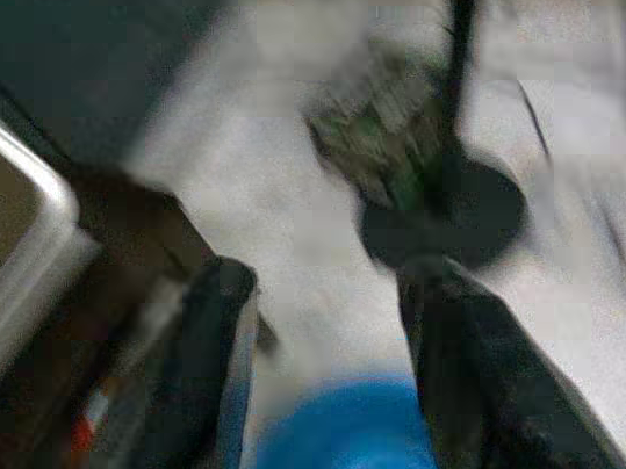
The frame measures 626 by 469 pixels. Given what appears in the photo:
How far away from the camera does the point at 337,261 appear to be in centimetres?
81.4

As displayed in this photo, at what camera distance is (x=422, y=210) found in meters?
0.813

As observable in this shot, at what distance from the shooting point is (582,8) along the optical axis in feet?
3.060

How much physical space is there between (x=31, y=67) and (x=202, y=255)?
570 mm

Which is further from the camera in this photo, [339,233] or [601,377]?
[339,233]

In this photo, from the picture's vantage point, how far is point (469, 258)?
77.0 cm

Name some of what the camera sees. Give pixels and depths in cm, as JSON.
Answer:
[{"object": "basin", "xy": [345, 462], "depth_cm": 64.8}]

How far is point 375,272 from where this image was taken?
79.7 cm

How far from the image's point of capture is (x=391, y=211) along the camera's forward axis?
32.34 inches

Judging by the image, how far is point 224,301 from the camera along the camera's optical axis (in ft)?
0.247

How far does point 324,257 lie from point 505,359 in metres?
0.757

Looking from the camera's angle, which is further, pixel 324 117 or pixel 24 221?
pixel 324 117

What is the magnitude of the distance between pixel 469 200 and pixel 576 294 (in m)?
0.215

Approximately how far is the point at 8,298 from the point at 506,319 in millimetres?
298

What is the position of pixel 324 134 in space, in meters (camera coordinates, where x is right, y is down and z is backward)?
(0.019, -0.175, -0.833)

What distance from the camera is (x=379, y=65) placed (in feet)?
2.635

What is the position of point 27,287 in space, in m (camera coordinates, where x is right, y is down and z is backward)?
(-0.179, 0.033, -0.288)

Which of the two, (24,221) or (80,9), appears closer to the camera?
(24,221)
